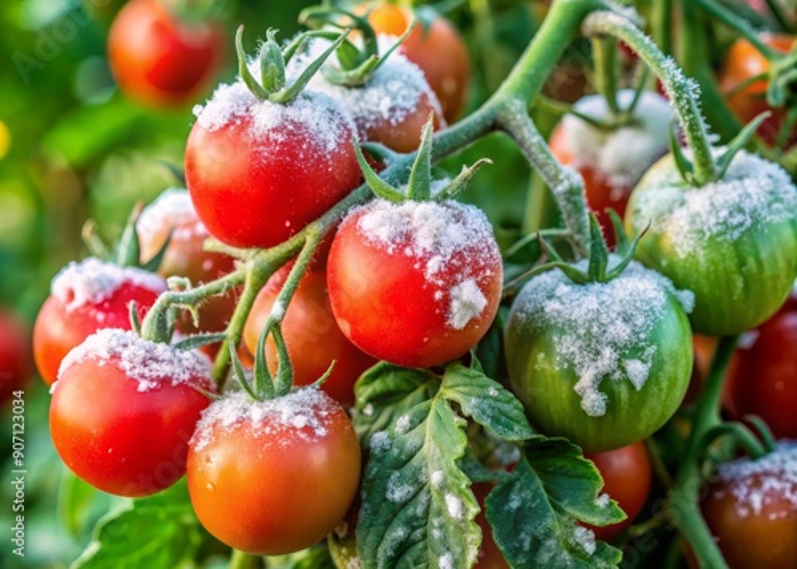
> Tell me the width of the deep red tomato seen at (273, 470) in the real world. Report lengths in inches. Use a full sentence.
In reality, the deep red tomato seen at (273, 470) is 2.1 in wide.
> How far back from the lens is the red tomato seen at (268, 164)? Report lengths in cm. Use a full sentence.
The red tomato seen at (268, 164) sits 48.7 cm from the camera.
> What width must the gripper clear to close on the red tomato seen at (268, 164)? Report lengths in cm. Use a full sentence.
The red tomato seen at (268, 164) is approximately 5.3 cm in width.
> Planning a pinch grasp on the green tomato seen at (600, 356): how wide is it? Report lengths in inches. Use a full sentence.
Edge to edge, the green tomato seen at (600, 356) spans 2.3 in.
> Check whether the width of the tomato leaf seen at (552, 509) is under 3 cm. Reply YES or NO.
NO
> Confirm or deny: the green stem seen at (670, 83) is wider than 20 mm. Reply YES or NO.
NO
